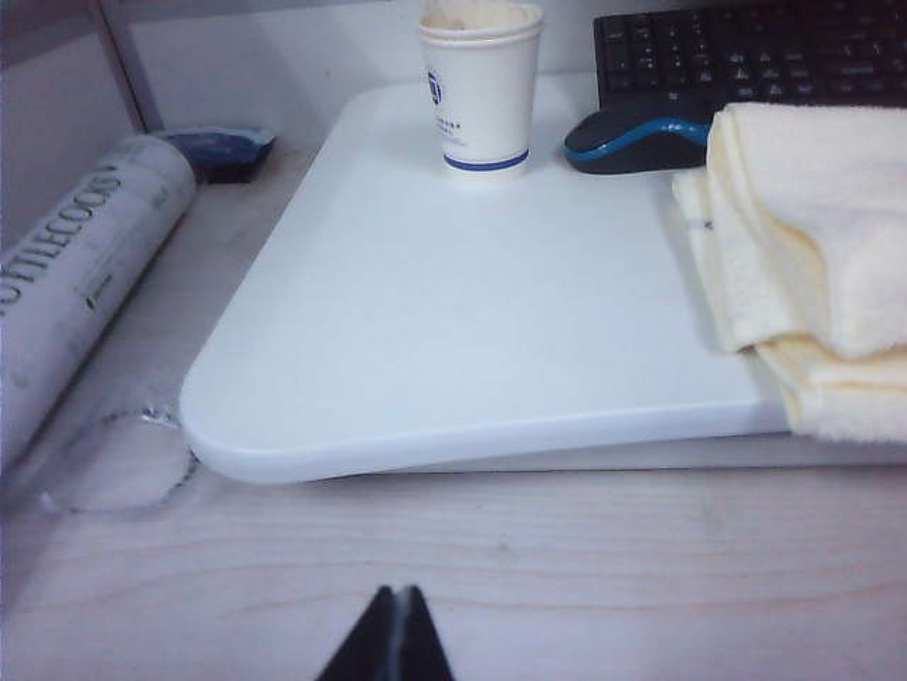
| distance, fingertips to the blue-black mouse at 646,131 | 0.35m. |
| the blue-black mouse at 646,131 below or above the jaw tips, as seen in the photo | Above. |
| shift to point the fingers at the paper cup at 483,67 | Right by 0.02m and up by 0.04m. |
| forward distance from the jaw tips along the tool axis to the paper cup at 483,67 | 0.32m. |
